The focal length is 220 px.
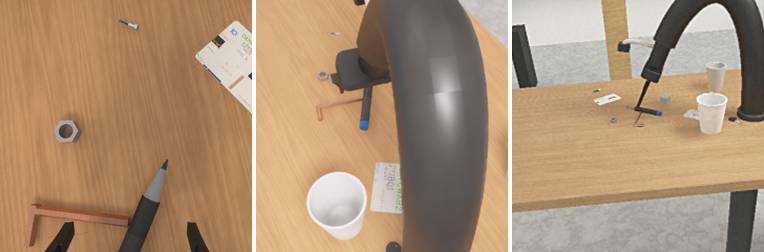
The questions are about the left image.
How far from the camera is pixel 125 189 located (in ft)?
0.62

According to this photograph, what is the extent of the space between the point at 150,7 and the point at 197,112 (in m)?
0.12

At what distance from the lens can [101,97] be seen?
21.1 cm

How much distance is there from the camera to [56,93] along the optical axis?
22.0cm

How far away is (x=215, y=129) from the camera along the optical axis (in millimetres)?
186

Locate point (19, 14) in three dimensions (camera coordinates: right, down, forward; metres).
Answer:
(-0.107, -0.114, 0.245)

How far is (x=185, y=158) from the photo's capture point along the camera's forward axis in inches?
7.33

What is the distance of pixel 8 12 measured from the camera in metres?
0.25

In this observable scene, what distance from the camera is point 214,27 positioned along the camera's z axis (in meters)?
0.20

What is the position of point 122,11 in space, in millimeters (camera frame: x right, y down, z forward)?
(-2, -113, 225)

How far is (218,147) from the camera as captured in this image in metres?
0.18

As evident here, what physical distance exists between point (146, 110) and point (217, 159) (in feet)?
0.25

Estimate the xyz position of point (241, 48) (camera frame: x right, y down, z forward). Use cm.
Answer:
(10.8, -7.3, 19.6)

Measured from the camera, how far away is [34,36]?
23.7 centimetres
